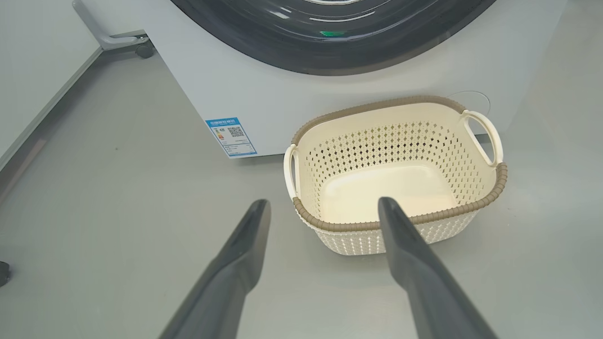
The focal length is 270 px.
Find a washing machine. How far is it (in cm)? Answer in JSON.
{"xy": [296, 40], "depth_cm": 35.4}
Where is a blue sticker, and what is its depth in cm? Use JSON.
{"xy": [226, 127], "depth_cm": 53.0}
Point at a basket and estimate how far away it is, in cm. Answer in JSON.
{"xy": [394, 148], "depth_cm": 50.7}
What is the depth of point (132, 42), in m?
0.935
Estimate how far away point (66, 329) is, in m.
0.417
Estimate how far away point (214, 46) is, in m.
0.398
